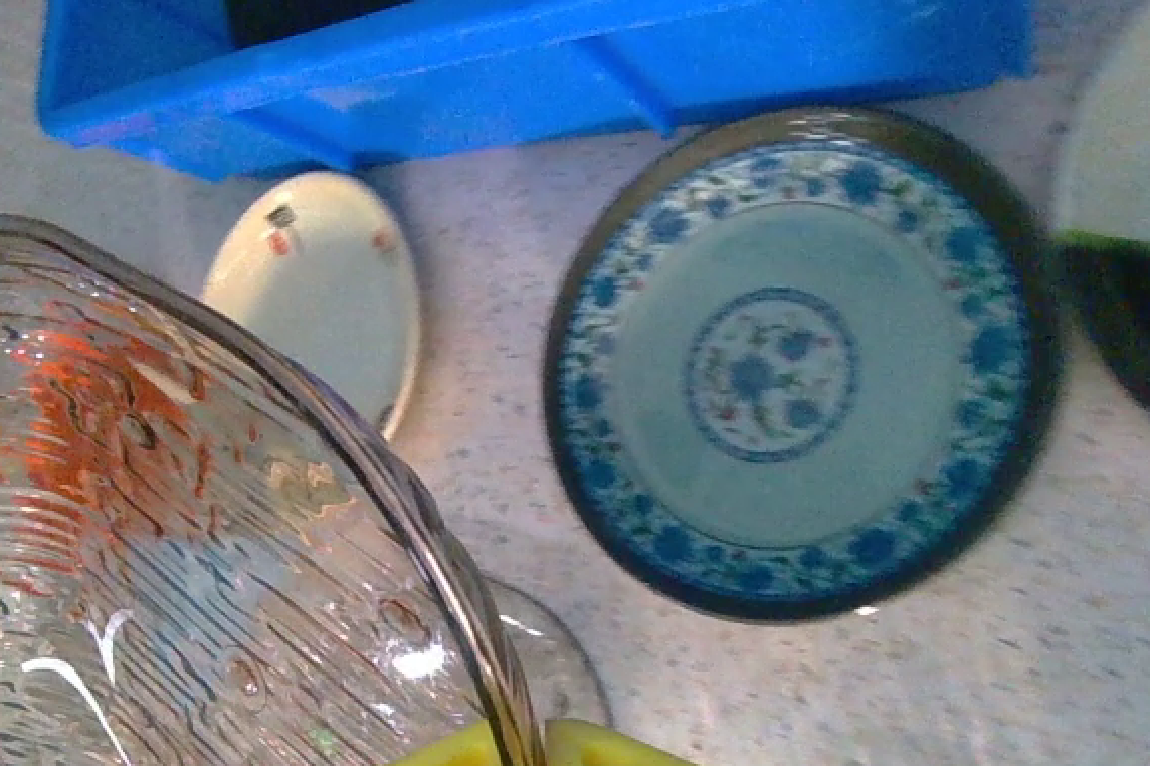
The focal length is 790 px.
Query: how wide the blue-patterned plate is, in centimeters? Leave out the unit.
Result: 14.7
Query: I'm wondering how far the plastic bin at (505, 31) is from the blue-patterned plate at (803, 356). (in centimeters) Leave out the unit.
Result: 12.3
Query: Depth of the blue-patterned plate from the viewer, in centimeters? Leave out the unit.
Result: 23.5
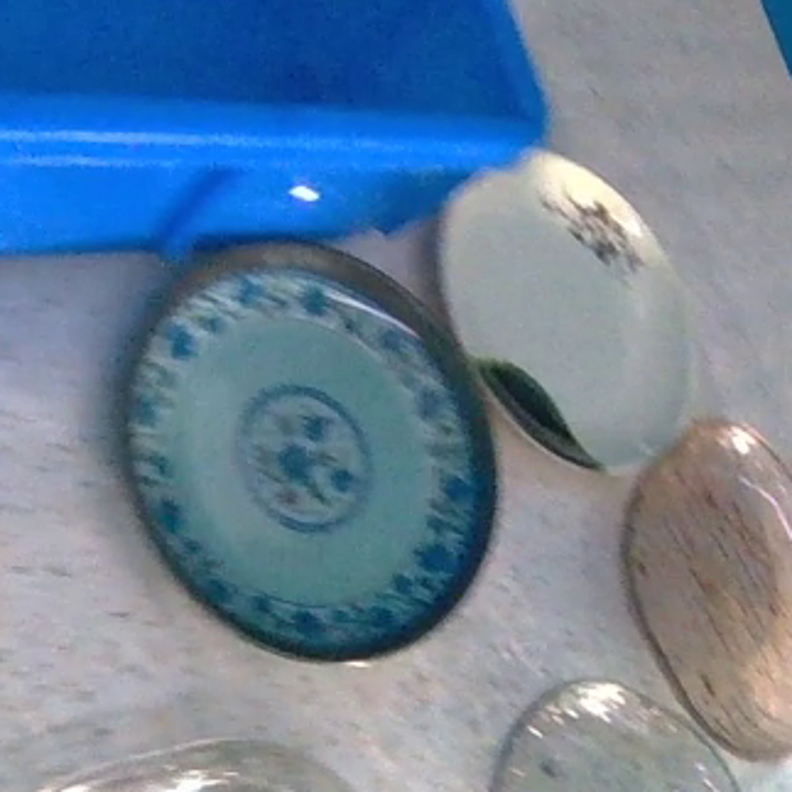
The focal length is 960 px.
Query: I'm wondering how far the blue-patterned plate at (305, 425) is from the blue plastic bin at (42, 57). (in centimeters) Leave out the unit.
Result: 15.4
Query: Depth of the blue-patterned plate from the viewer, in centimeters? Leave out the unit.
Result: 34.3
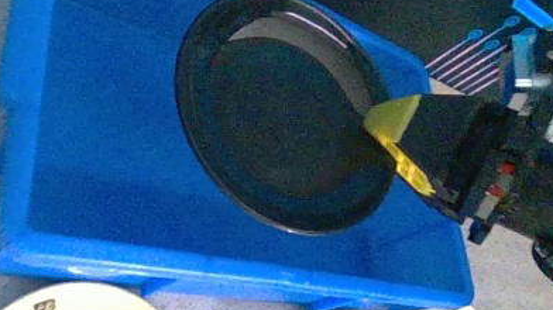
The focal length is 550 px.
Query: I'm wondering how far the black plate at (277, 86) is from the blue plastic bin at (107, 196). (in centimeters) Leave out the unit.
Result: 14.0
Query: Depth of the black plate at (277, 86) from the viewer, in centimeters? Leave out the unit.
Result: 33.2
